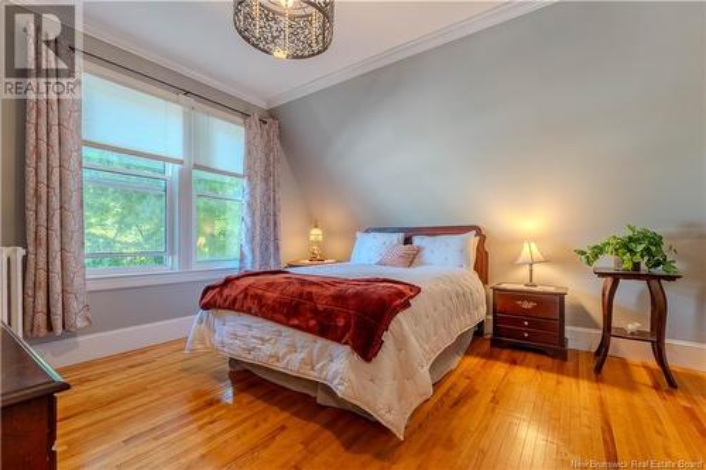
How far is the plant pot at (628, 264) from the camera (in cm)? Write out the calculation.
Opposite edges: (613, 262), (642, 269)
Physical size ≈ 22.8 cm
Apparent size = √((642 − 613)² + (269 − 262)²) = 30 px
Focal length ≈ 320 px
Distance = focal length × physical size / apparent size = 320 × 22.8 / 30 = 243.2 cm
